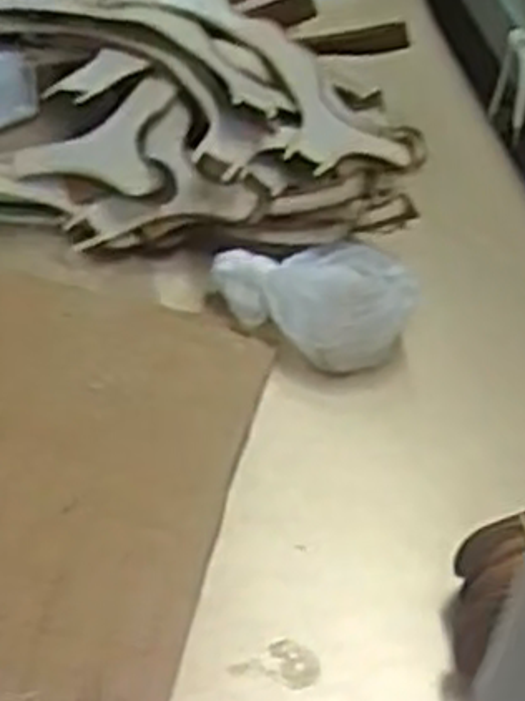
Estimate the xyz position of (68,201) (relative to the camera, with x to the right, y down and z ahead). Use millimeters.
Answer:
(-105, -80, 676)

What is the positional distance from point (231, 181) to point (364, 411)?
15.3 centimetres

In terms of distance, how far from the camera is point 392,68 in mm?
786

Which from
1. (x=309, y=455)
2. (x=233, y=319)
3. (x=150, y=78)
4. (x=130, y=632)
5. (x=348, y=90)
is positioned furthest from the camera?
(x=348, y=90)

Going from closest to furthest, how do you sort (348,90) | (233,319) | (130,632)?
(130,632) → (233,319) → (348,90)

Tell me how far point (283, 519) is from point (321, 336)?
0.11m

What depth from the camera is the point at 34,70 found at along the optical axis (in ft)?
2.47

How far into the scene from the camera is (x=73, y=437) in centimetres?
56.2

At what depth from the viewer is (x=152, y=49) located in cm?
72.7

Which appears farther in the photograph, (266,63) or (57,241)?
(266,63)

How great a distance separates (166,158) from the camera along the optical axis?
2.225ft

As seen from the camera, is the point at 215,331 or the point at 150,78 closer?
the point at 215,331

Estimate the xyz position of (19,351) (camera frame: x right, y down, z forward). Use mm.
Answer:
(-119, 1, 601)

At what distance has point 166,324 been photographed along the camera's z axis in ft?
2.09

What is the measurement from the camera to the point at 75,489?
53.8 centimetres

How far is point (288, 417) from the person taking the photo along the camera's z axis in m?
0.60

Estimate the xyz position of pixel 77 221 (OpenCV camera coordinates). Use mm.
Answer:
(-100, -69, 670)

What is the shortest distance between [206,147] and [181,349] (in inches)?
4.90

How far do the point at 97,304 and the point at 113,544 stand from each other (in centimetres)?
16.7

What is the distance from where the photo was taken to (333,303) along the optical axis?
623mm

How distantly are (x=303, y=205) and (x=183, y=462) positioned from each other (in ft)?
0.58

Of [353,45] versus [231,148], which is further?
[353,45]

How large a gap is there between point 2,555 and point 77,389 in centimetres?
10.6
